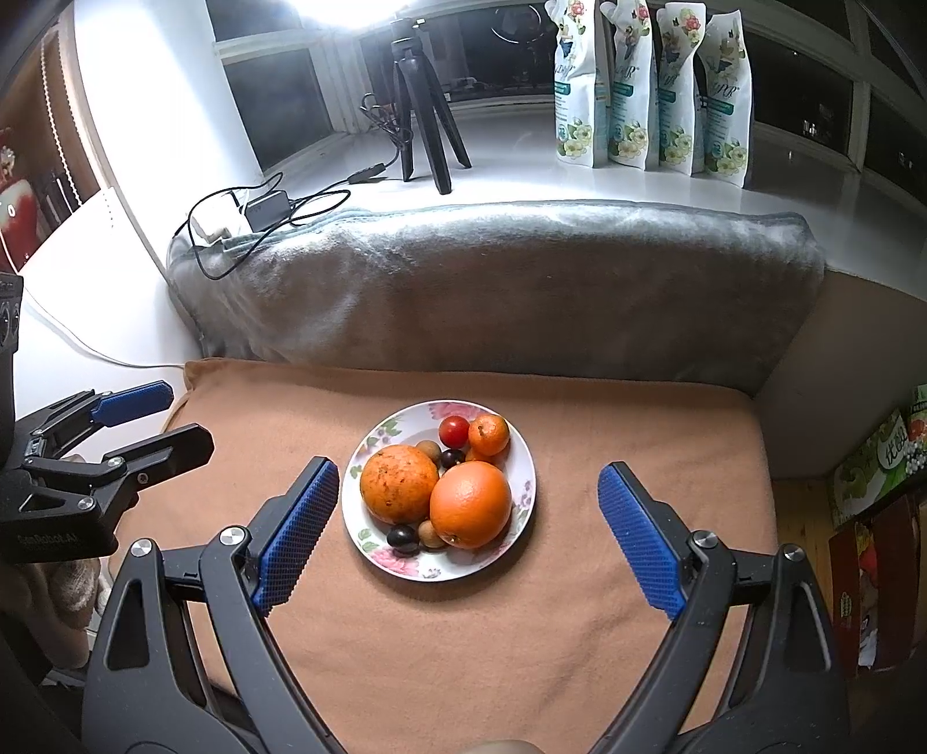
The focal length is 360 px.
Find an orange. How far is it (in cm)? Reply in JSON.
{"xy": [471, 501], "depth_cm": 24.2}
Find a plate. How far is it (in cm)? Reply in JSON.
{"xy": [413, 425], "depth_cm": 35.4}
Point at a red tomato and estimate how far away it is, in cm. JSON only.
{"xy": [455, 428], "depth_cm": 32.2}
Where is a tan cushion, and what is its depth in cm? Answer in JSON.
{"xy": [536, 648], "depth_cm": 21.1}
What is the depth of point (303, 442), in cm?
39.1
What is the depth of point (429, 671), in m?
0.209
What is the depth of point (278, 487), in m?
0.355
